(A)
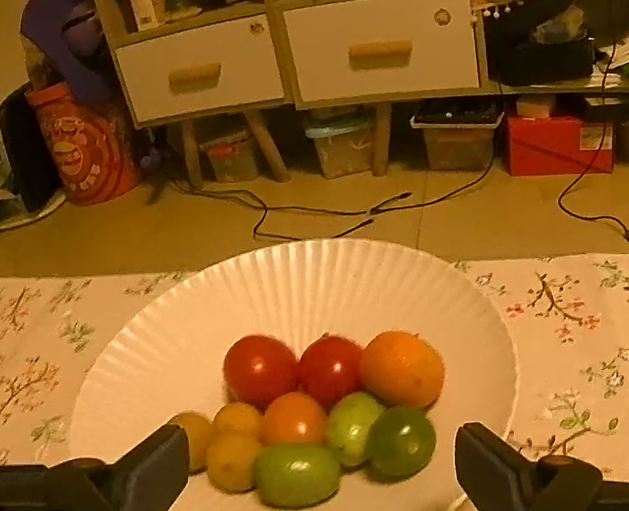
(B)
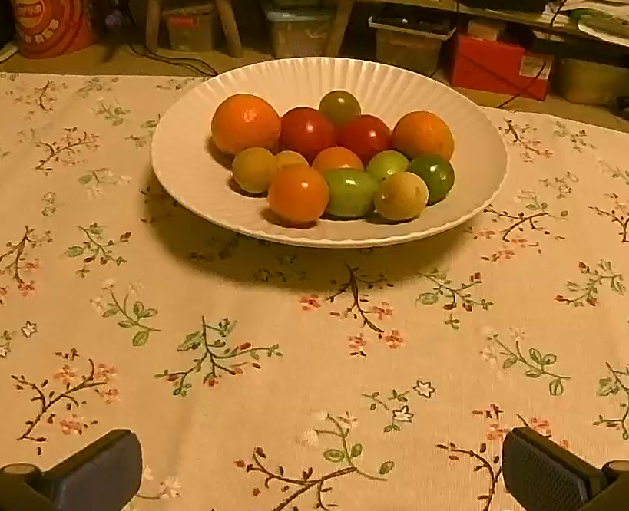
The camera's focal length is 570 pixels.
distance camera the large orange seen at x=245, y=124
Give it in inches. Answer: 12.5 in.
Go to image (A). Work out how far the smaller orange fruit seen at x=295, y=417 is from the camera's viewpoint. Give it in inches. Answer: 9.4 in.
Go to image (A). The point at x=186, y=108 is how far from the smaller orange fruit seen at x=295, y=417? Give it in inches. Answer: 42.2 in.
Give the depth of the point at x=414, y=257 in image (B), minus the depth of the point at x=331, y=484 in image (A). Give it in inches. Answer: 3.9 in.
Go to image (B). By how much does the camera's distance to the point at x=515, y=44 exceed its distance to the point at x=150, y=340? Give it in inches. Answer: 34.7 in.
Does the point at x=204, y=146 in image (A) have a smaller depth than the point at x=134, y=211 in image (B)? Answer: Nope.
